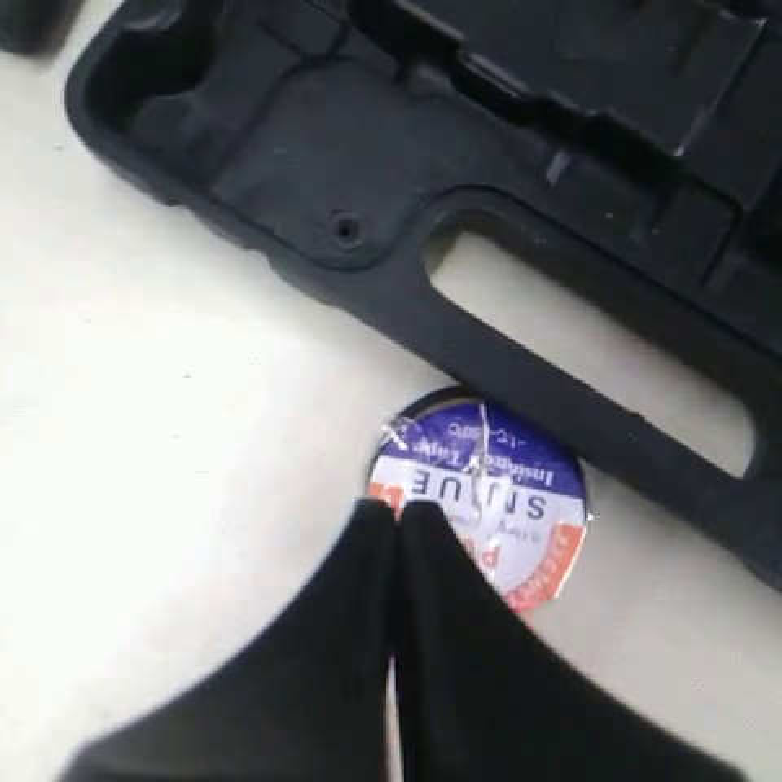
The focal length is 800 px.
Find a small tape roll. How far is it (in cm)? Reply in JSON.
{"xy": [491, 491], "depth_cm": 18.6}
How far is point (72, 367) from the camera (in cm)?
19.3
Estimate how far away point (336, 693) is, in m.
0.066
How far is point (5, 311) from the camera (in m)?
0.193
